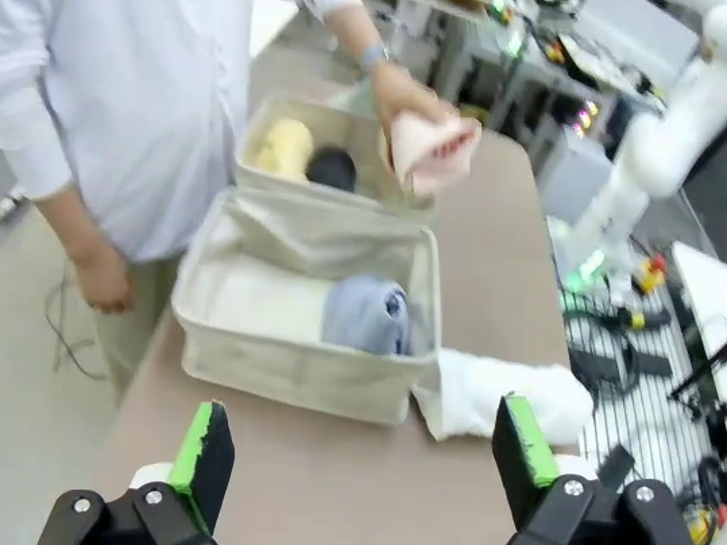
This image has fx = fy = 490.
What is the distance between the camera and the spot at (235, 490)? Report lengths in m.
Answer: roughly 0.477 m
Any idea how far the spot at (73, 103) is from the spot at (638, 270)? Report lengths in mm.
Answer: roughly 1274 mm
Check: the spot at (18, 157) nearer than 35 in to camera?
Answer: yes
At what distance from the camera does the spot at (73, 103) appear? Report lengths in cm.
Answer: roughly 51.4 cm
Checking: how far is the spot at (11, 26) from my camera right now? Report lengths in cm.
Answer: roughly 37.8 cm
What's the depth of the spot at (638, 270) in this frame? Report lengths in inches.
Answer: roughly 45.1 in
